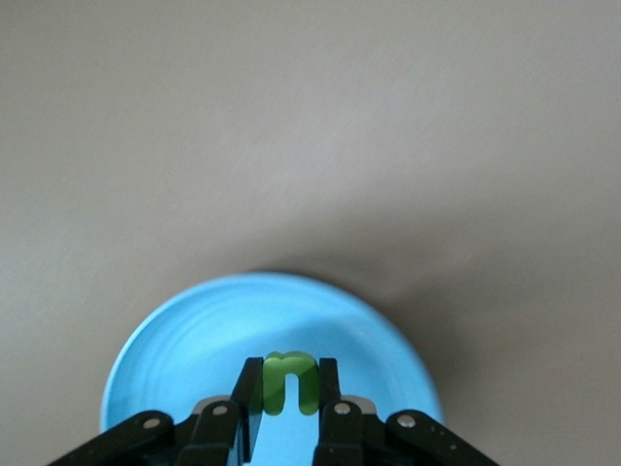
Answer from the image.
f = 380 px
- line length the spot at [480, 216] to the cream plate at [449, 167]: Not visible
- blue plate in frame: Yes
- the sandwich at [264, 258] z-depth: Not found
